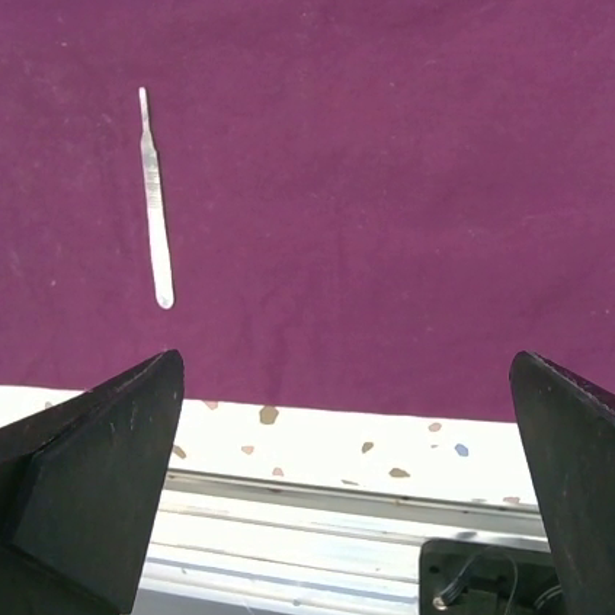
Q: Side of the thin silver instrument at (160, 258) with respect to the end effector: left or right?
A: left
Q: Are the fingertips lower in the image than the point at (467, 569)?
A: no
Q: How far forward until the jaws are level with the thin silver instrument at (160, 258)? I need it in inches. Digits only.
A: 5.9
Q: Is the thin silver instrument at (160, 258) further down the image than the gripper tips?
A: no
